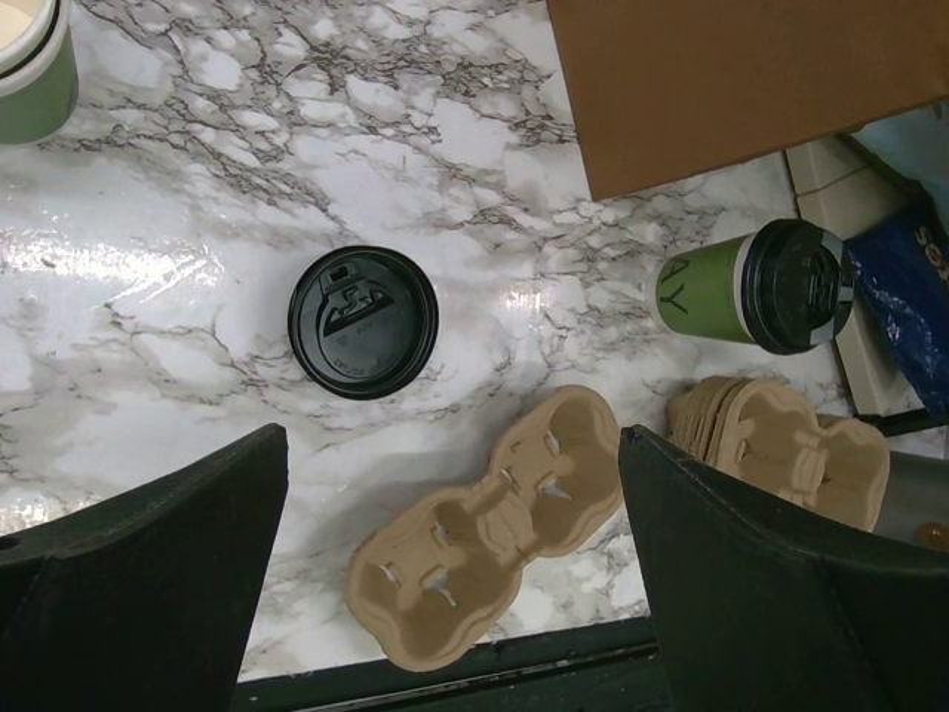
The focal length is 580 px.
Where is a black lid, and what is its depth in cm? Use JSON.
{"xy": [364, 307], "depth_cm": 35.0}
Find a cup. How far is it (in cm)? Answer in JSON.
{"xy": [773, 288], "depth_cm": 36.1}
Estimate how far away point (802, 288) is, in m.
0.377
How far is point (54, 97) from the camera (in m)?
0.247
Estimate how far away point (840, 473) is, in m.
0.507
